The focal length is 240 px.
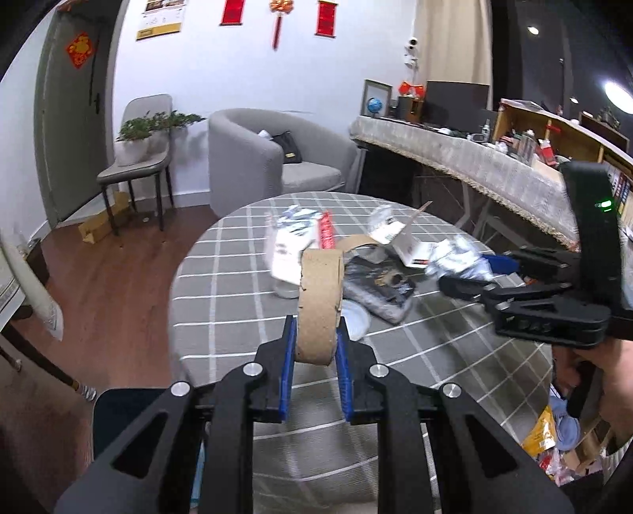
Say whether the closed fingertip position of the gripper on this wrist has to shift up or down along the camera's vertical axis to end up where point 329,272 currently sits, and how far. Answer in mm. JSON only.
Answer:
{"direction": "up", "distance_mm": 30}

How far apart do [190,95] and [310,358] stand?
1683mm

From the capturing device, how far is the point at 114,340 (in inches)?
24.65

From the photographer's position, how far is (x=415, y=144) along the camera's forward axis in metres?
1.085

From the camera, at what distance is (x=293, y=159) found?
1.309 m

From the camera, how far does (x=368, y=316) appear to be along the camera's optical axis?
0.212 metres

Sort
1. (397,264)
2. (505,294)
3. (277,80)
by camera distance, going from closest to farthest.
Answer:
(505,294)
(397,264)
(277,80)

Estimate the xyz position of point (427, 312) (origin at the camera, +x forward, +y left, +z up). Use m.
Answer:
(0.224, -0.115, -0.051)

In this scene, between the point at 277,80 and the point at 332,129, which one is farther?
the point at 332,129

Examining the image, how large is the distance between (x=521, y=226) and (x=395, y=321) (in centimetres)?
109.4

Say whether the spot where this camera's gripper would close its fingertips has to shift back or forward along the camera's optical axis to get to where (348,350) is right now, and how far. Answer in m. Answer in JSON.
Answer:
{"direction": "back", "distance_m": 0.038}

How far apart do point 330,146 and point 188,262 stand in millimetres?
1246

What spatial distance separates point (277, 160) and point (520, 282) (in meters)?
0.841

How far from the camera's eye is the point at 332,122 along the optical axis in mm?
1533

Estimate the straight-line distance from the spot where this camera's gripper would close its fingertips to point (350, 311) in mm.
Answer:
82

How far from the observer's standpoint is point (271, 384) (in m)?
0.075

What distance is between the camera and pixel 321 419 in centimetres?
13.1

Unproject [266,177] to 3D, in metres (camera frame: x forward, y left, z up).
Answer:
(0.868, 0.181, 0.317)

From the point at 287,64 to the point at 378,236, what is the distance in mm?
1574

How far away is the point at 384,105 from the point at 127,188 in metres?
1.990

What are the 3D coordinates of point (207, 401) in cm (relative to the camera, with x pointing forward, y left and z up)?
(6.6, 3.6, -4.7)

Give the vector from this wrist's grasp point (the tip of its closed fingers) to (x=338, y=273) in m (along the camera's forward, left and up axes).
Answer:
(-0.018, -0.011, 0.030)

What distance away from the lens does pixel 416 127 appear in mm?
1049

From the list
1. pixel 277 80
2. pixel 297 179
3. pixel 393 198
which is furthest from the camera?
pixel 393 198

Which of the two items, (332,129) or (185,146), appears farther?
(332,129)

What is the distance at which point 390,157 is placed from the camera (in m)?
1.543

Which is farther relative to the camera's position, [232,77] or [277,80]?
[277,80]
